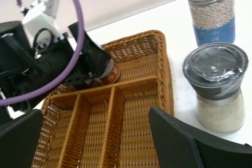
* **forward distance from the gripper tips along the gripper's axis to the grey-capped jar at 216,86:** 4.3 cm
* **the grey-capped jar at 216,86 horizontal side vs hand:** right
